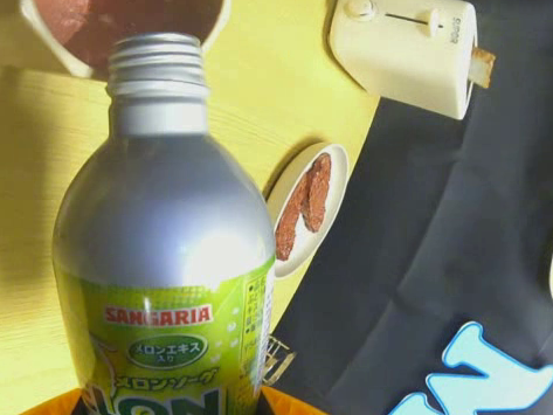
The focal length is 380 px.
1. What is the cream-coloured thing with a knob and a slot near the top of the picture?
It looks like a small toaster, possibly a toy one.
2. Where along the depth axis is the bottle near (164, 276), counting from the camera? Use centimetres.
Roughly 8.2 cm
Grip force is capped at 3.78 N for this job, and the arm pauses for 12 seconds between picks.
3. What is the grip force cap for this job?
3.78 N
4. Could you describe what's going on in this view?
A silver and green drink bottle fills the left side of the view, close to the camera, above a yellowish wooden surface. Behind it are a reddish bowl, a white oval dish holding two reddish-brown pieces, and a cream toy-like toaster with a slice of bread sticking out. Dark cloth covers the right side, with a light blue and white shape near the bottom.
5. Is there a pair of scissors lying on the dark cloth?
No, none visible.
